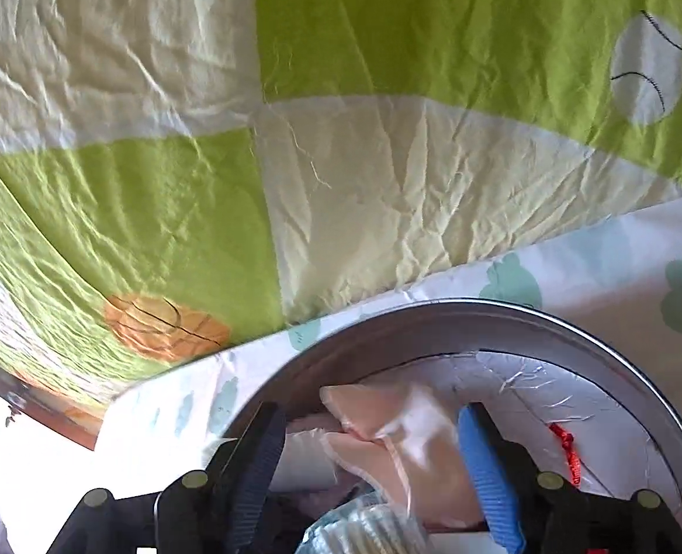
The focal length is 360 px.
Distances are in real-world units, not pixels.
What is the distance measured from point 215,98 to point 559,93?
0.603ft

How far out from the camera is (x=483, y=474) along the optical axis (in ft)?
0.267

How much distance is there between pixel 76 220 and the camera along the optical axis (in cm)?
22.2

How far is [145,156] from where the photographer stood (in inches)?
7.39

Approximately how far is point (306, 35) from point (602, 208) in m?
0.210

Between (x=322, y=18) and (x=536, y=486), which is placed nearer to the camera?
(x=536, y=486)

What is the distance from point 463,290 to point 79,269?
0.326 m

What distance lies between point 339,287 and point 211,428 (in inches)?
7.91

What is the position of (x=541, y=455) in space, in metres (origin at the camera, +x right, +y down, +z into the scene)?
(0.095, 0.083, 0.136)

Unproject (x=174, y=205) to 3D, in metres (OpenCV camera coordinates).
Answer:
(-0.111, -0.050, 0.219)

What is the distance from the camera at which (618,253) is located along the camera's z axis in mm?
173

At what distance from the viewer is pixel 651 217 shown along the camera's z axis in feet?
0.545

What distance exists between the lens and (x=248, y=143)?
0.190 metres

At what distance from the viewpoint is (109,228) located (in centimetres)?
22.8

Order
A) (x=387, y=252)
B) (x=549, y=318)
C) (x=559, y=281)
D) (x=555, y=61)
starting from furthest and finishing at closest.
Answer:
(x=387, y=252) → (x=559, y=281) → (x=555, y=61) → (x=549, y=318)

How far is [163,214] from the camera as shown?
0.224 meters

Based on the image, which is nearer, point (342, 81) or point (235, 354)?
point (342, 81)
